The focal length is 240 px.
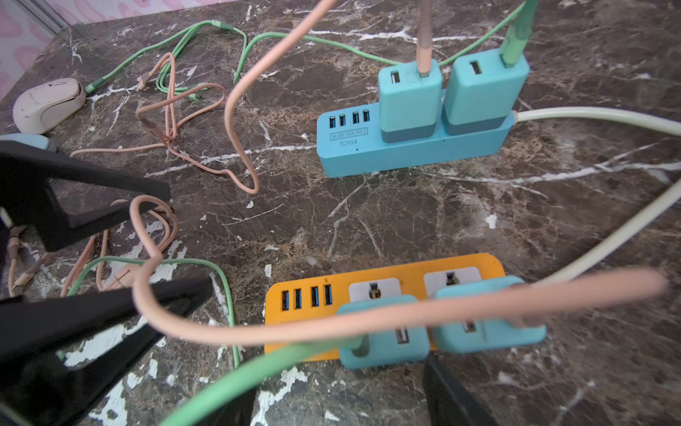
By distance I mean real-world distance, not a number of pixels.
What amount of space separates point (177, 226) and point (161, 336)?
0.514 ft

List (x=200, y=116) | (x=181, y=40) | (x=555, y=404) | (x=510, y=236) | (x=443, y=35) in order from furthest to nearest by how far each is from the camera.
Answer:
1. (x=181, y=40)
2. (x=200, y=116)
3. (x=443, y=35)
4. (x=510, y=236)
5. (x=555, y=404)

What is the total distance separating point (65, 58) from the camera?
1.492 ft

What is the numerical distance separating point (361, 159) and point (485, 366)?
167 mm

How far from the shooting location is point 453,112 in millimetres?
169

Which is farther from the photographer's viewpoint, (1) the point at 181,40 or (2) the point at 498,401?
(1) the point at 181,40

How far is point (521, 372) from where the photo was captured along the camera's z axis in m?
0.152

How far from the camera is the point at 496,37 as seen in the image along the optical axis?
0.258 meters

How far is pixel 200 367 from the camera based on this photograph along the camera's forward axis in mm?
194

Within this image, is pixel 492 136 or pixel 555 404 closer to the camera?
pixel 555 404

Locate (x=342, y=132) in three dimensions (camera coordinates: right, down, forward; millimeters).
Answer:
(5, -67, 213)

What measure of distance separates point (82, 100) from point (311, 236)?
450 millimetres

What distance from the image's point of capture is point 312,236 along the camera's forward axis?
0.707 ft

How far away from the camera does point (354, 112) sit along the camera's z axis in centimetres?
21.9

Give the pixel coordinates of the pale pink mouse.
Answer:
[48, 104]

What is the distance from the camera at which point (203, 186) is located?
0.265 meters

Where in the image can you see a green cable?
(92,87)

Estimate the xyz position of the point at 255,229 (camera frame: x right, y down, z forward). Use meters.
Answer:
(-0.079, 0.014, 0.231)

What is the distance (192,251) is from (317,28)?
0.310m
